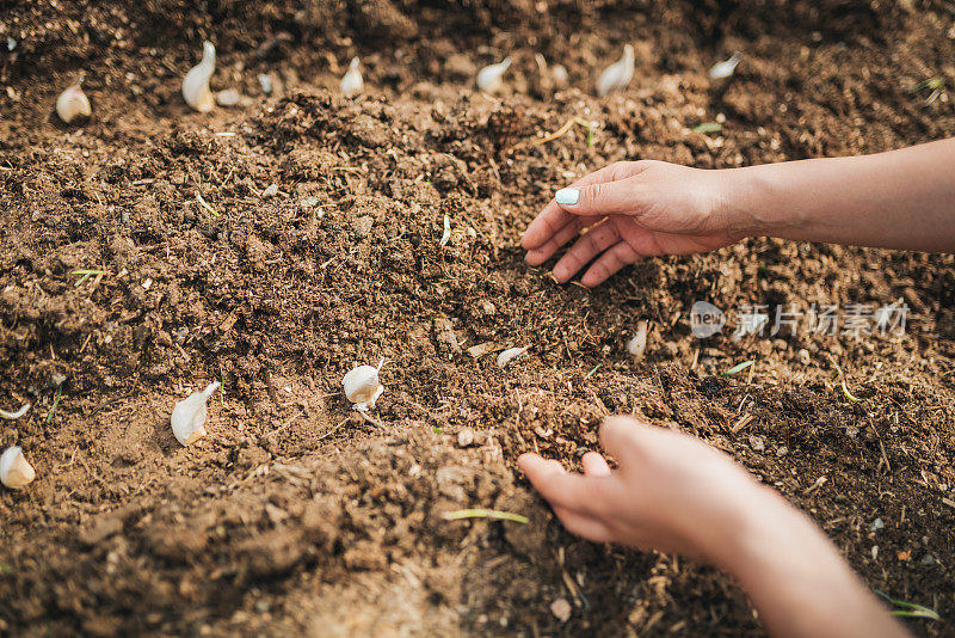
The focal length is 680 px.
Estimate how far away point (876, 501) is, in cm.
42.0
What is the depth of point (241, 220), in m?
0.458
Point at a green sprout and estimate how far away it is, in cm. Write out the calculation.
Pixel: (910, 608)
Opposite edges: (875, 592), (941, 619)
Apparent span = √((941 − 875)² + (619 − 592)²) = 71 px
Actual span ≈ 4.0 cm
Distance = focal length × actual span / apparent span = 680 × 4.0 / 71 = 38.3 cm
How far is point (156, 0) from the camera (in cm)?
54.0
